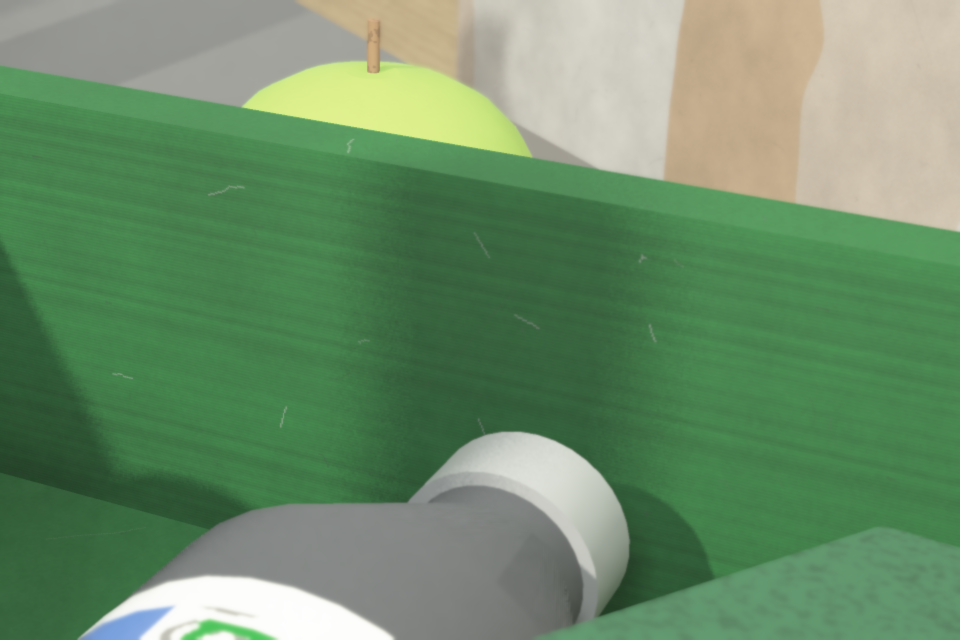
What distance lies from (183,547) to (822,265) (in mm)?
121

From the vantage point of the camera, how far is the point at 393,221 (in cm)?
26.4

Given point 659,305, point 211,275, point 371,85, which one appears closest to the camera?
point 659,305

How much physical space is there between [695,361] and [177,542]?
0.325ft

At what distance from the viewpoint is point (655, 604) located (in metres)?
0.143

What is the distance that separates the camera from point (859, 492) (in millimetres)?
249

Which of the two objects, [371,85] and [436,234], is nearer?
[436,234]

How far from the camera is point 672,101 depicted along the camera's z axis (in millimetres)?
754

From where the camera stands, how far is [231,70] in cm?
57.7

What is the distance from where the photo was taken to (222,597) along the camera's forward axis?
17.5 centimetres

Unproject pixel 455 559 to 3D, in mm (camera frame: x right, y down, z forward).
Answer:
(-3, 26, 187)

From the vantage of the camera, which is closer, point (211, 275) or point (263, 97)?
point (211, 275)

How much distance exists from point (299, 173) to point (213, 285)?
2.7cm

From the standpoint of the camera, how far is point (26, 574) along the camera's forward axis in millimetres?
286

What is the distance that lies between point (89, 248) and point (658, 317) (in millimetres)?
99

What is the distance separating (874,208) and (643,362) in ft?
1.369

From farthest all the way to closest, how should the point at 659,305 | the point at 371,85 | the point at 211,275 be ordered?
the point at 371,85
the point at 211,275
the point at 659,305

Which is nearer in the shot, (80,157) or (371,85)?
(80,157)

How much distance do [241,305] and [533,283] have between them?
5.2 centimetres

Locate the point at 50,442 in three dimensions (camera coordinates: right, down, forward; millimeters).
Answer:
(-76, 22, 309)

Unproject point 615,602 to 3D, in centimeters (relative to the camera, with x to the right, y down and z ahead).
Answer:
(2.1, 4.4, 27.3)

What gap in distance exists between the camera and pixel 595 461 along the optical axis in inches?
10.44

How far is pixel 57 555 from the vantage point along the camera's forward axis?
292 millimetres
